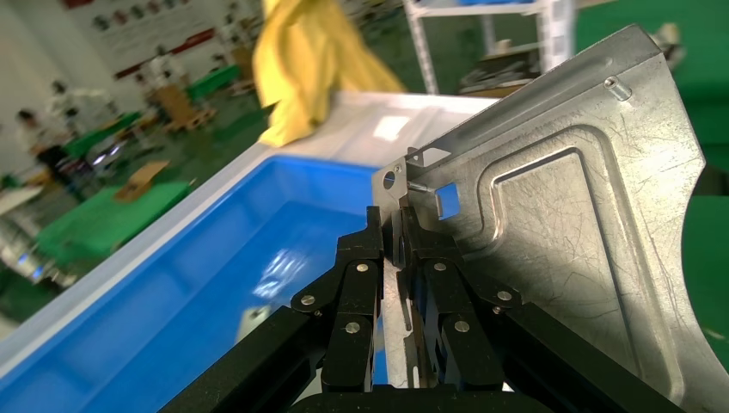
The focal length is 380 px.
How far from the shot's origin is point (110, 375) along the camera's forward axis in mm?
370

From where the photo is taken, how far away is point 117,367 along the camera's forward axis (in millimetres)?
376
